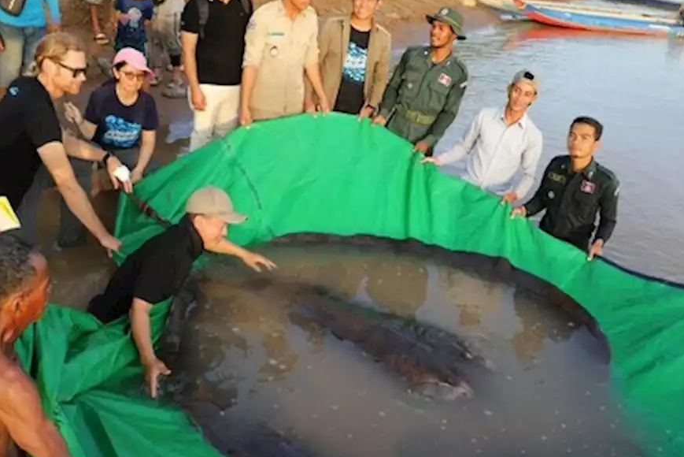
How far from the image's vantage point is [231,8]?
4.83 m

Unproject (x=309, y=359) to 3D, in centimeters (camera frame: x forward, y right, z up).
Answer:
(372, -16, -67)

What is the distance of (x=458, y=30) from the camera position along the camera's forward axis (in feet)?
15.2

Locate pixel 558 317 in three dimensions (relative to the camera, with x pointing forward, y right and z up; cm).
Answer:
(420, 125, -51)

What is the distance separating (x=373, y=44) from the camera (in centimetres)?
499

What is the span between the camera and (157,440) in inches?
112

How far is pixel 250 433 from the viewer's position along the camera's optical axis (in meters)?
3.14

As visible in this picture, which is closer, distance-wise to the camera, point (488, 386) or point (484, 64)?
point (488, 386)

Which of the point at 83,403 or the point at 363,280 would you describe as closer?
the point at 83,403

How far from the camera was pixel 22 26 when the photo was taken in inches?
202

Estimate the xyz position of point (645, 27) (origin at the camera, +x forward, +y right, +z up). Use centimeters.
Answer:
(1751, 732, 483)

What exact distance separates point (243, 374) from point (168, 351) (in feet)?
1.25

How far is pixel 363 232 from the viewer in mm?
4748

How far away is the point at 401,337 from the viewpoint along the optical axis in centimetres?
378

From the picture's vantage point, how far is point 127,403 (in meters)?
2.96

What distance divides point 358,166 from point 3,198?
227 cm

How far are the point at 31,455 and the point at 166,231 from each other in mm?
1379

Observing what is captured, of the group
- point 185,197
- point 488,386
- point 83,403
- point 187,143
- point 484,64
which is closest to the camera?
point 83,403

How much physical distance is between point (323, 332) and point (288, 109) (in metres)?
1.83

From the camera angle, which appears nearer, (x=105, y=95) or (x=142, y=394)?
(x=142, y=394)

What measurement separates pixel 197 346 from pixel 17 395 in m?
1.67

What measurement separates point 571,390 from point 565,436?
0.39 metres

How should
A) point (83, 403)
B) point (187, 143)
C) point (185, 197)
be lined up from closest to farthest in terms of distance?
point (83, 403)
point (185, 197)
point (187, 143)
